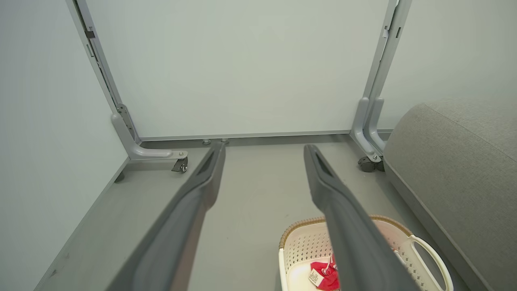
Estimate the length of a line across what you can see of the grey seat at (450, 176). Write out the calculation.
Actual span ~ 42.3 cm
Endpoints: (450, 98), (450, 261)
Span in the image = 261 - 98 = 163 px
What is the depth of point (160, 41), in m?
0.644
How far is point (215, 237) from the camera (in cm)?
57.4
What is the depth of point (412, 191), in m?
0.555
